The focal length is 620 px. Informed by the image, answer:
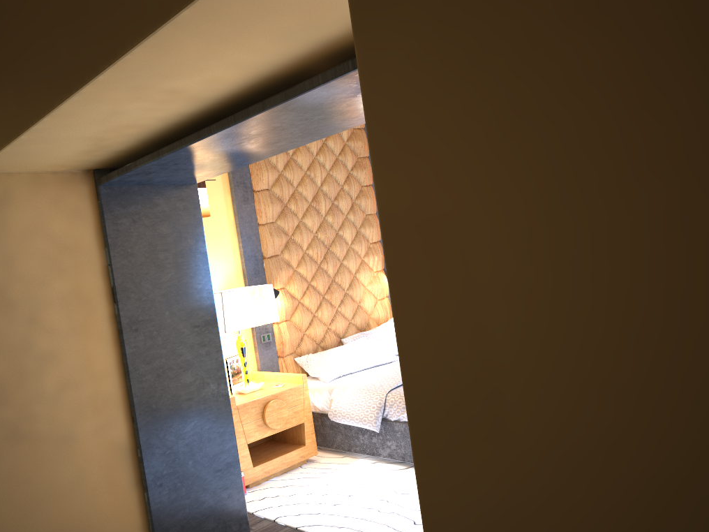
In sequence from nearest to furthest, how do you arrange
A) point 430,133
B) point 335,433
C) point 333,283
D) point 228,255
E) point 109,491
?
point 430,133
point 109,491
point 335,433
point 228,255
point 333,283

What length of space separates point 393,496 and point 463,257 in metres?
3.26

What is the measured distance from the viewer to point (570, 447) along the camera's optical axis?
0.90 meters

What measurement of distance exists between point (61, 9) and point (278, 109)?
29.4 inches

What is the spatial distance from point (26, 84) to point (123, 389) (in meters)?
1.66

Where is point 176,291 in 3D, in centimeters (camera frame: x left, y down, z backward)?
(100, 14, -350)

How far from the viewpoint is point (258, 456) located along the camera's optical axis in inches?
183

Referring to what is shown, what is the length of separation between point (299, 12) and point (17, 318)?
2.19 meters

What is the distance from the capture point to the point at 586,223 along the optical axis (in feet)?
2.78

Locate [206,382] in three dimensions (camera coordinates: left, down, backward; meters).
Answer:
(0.86, 0.68, -3.57)

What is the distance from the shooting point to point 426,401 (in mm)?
1088

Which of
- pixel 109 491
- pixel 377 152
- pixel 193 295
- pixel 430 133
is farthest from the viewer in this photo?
pixel 193 295

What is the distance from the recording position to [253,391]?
4.75m

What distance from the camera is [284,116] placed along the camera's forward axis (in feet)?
7.58

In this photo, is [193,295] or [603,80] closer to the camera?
[603,80]

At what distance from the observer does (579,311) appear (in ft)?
2.85

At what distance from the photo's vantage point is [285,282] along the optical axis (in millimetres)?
5506

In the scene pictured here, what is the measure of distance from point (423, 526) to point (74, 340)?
2.53 m

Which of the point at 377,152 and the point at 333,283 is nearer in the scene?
the point at 377,152

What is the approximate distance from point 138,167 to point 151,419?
4.46ft

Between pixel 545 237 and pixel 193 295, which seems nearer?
pixel 545 237

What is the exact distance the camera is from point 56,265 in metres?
3.10

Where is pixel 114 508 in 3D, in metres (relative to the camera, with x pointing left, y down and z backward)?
(1.24, 1.26, -3.18)
